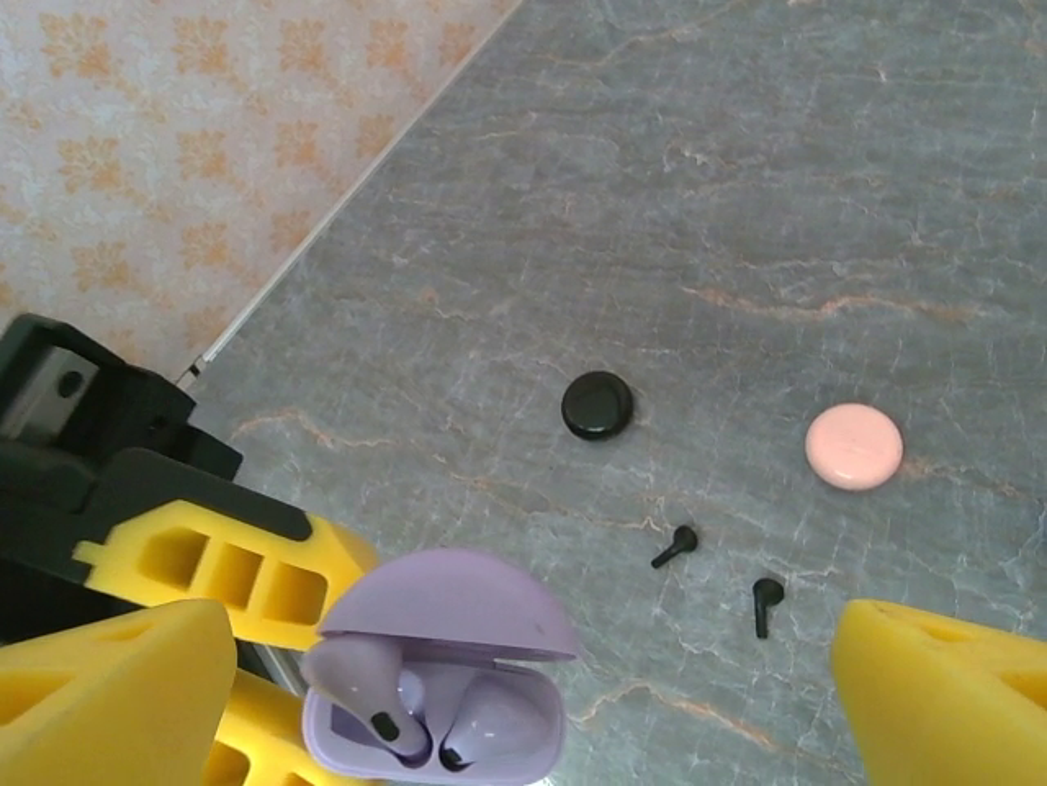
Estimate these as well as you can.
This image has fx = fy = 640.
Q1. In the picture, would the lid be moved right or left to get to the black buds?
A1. right

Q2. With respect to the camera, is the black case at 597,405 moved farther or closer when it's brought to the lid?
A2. closer

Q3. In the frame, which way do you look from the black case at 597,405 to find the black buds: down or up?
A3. down

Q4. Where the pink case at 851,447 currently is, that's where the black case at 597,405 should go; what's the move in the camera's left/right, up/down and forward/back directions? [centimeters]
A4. 13.4 cm to the right, 2.2 cm down, 7.2 cm back

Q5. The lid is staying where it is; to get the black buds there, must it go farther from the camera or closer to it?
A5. closer

